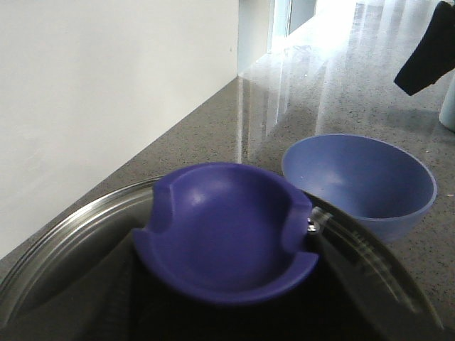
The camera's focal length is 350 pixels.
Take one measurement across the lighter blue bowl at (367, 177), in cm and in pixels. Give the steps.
Physical size ≈ 15.1 cm
Edge pixels: (303, 139), (424, 215)
Size in the image = √((424 - 303)² + (215 - 139)²) = 143 px
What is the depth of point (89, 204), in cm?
18.8
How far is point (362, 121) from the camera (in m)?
0.59
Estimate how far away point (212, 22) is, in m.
0.61
